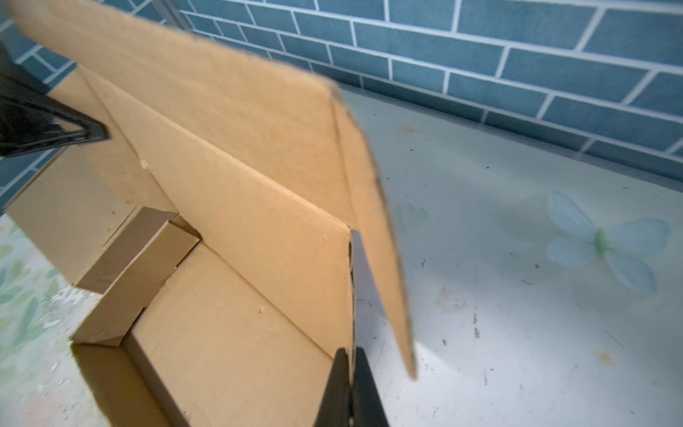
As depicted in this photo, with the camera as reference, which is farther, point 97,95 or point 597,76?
point 597,76

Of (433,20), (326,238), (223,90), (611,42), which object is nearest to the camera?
(223,90)

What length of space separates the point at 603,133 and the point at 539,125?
2.48 inches

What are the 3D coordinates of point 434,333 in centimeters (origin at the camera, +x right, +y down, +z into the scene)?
(8.9, 10.5, 24.7)

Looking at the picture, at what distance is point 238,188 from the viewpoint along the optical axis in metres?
0.143

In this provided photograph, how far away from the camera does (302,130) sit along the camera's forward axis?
0.062 m

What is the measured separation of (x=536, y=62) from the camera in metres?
0.267

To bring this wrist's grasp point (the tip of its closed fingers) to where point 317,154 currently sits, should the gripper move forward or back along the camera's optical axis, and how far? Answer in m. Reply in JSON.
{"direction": "back", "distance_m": 0.029}

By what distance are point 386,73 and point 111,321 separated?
1.662ft

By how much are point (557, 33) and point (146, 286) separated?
0.543 meters

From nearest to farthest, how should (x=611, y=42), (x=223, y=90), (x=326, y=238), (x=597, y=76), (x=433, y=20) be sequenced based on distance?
(x=223, y=90)
(x=326, y=238)
(x=611, y=42)
(x=597, y=76)
(x=433, y=20)

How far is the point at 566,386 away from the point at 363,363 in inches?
9.59

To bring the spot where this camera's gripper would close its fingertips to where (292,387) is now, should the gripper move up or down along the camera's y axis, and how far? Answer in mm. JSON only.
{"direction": "down", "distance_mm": 109}

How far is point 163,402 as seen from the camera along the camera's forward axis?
0.892ft

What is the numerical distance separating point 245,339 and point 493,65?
42.7 centimetres

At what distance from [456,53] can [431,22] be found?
47mm

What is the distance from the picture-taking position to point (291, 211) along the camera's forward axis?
0.113m

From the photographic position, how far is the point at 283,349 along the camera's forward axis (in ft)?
0.878

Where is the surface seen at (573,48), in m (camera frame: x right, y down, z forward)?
(0.226, -0.164, 0.241)

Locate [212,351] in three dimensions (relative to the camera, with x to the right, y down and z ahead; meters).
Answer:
(-0.159, 0.141, 0.283)

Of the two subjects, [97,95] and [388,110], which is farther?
[388,110]

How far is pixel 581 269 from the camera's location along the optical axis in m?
0.244

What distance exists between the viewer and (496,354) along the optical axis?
230mm

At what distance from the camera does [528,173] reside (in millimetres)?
297

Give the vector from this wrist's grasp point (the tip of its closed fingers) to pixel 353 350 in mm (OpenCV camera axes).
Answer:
(3, -6, -5)

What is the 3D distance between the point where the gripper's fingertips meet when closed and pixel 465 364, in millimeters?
194

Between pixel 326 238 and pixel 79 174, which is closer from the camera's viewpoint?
pixel 326 238
